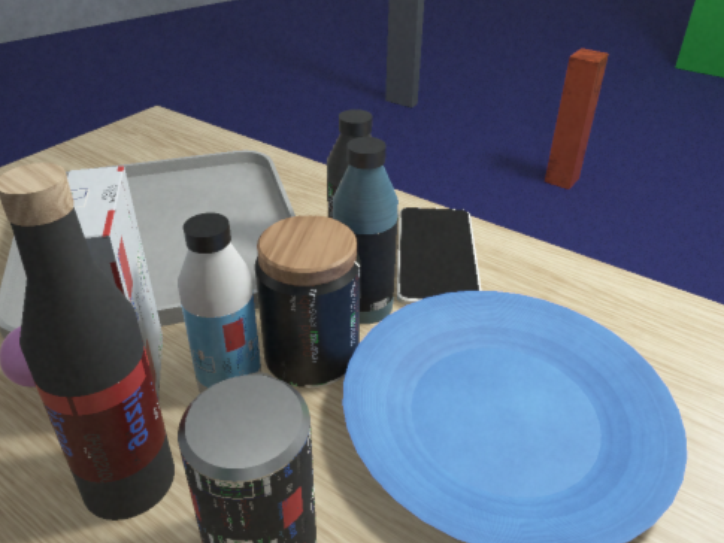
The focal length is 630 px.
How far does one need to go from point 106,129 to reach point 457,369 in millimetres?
628

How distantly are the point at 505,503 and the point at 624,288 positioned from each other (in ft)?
0.913

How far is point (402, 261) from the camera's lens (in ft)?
2.018

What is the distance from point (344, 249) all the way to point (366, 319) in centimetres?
12.4

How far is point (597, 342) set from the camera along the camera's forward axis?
51.4cm

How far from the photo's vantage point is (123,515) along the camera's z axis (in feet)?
1.327

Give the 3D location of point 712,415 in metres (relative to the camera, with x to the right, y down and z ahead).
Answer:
(0.264, 0.108, 0.480)

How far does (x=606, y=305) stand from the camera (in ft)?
1.902

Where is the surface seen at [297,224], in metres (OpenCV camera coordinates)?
(-0.048, -0.035, 0.468)

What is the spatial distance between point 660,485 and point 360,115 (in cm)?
36.4

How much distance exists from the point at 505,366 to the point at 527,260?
159mm

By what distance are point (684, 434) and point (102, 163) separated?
697 mm

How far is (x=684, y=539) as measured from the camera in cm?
40.2

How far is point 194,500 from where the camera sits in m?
0.323

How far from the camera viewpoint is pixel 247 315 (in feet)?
1.464

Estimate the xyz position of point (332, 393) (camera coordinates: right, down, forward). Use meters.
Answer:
(-0.023, 0.094, 0.492)

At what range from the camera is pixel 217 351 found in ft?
1.472

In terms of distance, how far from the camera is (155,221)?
26.63 inches
